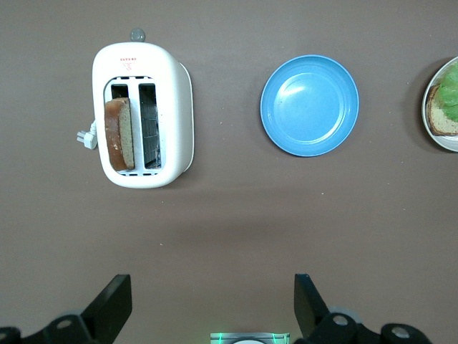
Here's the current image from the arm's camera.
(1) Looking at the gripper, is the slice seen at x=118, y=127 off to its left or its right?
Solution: left
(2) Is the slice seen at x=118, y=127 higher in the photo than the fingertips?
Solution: yes
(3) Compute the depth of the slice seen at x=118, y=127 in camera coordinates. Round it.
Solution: 37cm
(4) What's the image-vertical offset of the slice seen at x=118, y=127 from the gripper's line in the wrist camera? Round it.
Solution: 11cm up
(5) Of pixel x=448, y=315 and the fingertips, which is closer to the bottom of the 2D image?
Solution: pixel x=448, y=315
